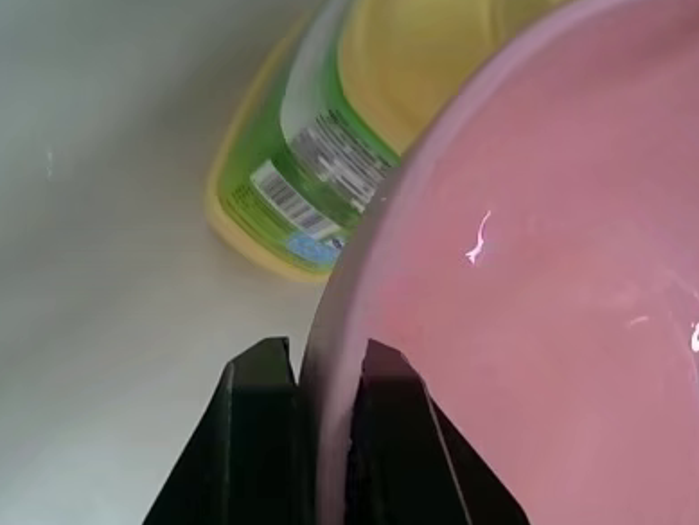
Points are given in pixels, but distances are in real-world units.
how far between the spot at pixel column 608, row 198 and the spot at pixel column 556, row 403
1.6 inches
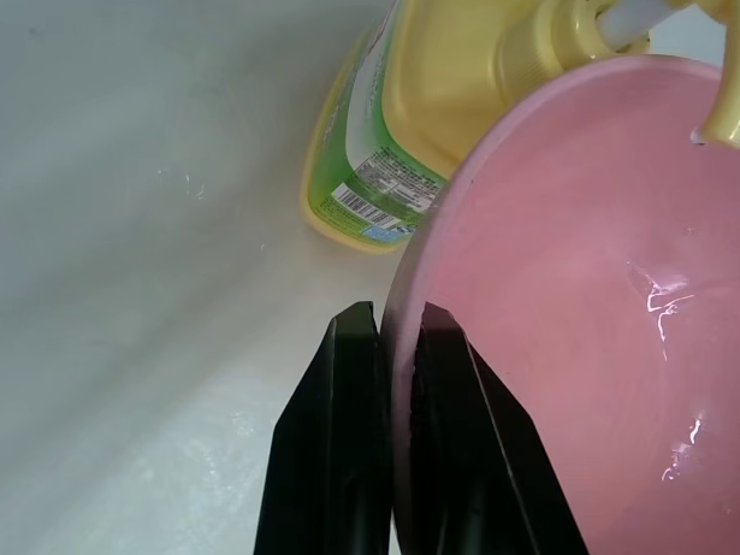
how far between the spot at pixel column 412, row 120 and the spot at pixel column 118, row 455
7.4 inches
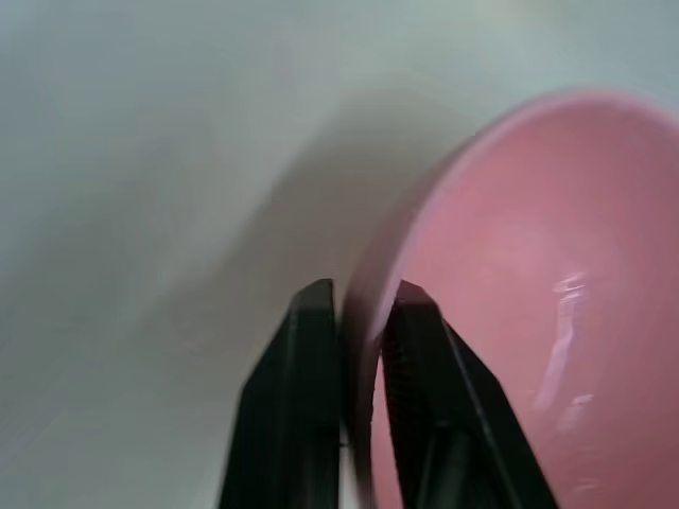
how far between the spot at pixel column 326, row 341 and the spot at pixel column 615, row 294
4.9 inches
